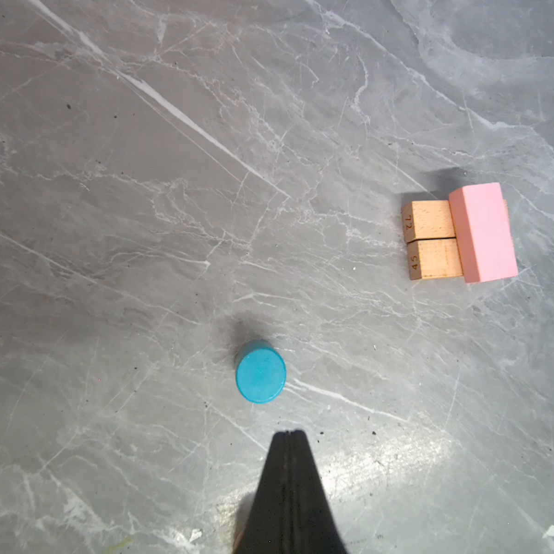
### What distance is the blue cylinder from the robot's fingertips?
Approximately 0.080m

